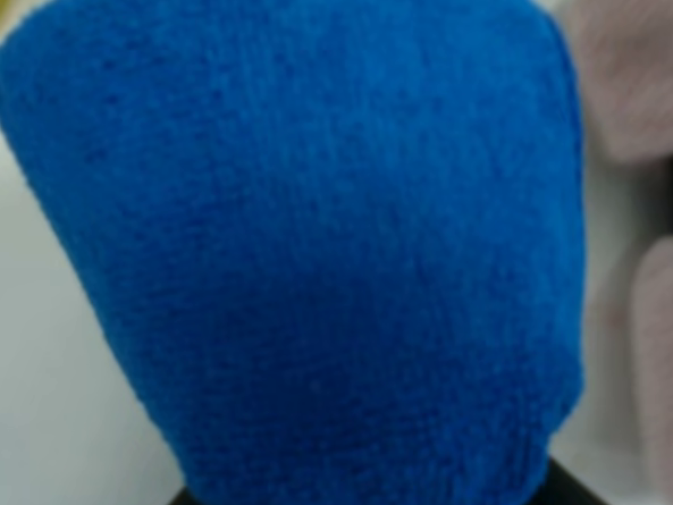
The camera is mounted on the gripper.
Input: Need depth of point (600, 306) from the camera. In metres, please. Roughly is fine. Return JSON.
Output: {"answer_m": 0.21}
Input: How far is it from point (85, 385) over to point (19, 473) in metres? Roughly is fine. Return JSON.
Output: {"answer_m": 0.03}
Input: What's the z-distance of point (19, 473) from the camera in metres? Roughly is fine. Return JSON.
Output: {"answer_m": 0.19}
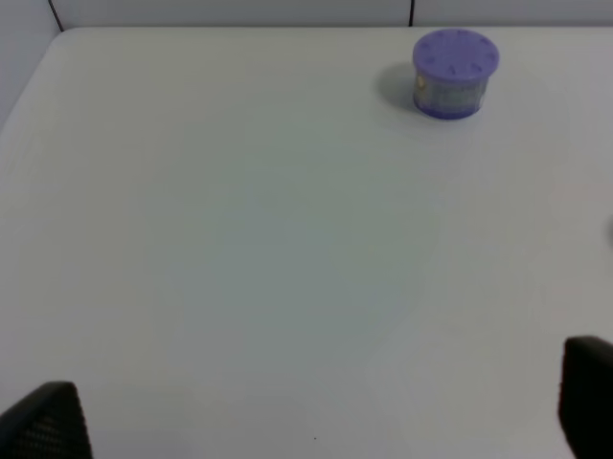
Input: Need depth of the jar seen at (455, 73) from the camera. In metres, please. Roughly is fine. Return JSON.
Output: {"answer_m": 0.53}
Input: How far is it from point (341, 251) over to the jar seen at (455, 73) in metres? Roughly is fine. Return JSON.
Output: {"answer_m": 0.20}
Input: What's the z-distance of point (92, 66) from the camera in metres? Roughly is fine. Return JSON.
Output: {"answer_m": 0.63}
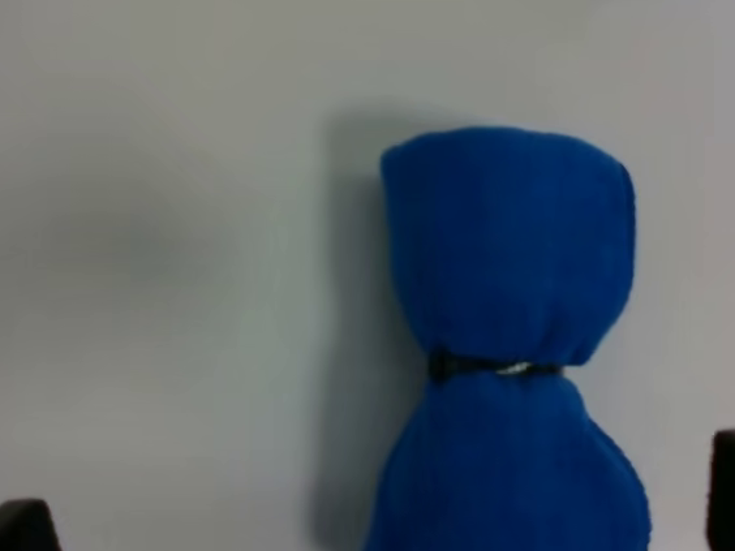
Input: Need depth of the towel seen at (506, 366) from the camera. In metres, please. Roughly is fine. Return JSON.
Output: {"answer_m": 0.22}
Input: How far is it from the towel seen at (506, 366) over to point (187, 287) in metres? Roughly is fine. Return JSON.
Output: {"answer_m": 0.11}
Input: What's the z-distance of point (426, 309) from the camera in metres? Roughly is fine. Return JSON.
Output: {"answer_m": 0.22}
